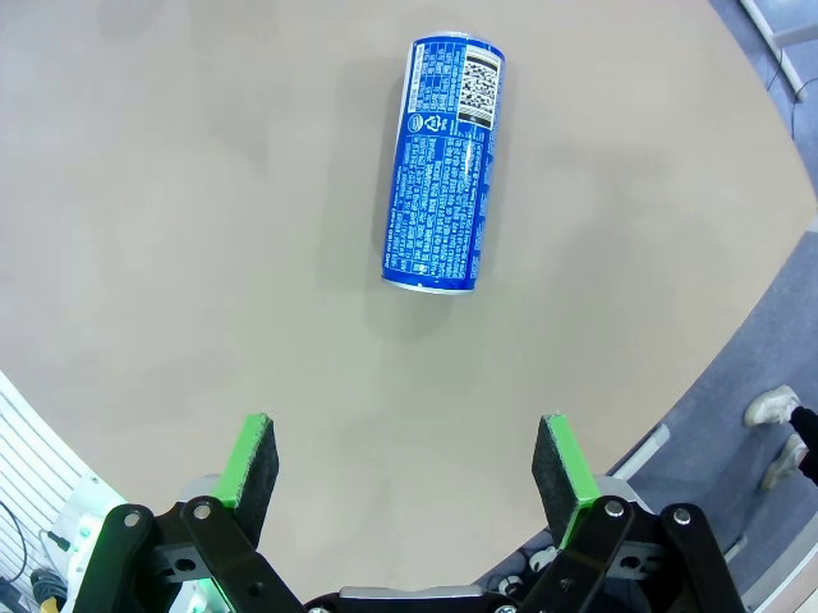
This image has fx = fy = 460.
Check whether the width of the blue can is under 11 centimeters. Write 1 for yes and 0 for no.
1
